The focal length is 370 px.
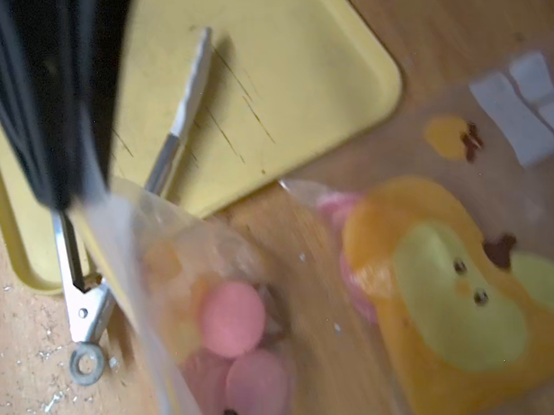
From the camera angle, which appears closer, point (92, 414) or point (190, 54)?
point (92, 414)

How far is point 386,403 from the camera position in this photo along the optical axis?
0.24 metres

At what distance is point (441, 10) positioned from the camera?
32.7 cm

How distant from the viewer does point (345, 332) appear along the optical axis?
0.809ft

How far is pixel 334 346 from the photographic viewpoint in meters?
0.24

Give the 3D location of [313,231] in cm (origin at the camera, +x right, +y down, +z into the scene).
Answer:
(2.2, 1.6, 26.5)

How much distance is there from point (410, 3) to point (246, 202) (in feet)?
0.65

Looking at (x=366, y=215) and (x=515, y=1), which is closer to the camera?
(x=366, y=215)

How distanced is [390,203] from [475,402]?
110 mm

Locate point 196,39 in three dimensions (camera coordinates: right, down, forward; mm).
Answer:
(-67, -129, 305)

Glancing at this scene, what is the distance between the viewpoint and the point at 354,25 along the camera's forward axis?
0.31 metres

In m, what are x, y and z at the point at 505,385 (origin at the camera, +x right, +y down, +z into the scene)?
(0.119, 0.091, 0.235)

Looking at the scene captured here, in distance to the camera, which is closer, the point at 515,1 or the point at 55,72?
the point at 55,72

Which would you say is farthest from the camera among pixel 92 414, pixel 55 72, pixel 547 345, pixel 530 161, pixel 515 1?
pixel 515 1

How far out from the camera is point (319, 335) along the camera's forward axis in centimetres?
24.5

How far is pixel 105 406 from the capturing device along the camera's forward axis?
8.59 inches

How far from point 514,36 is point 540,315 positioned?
19.0cm

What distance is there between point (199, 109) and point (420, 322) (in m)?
0.20

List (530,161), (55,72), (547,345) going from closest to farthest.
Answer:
(55,72) → (547,345) → (530,161)

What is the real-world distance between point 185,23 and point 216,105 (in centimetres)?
8.0

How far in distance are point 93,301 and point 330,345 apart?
149 millimetres

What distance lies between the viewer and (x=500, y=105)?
293 mm

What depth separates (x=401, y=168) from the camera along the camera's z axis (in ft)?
0.93
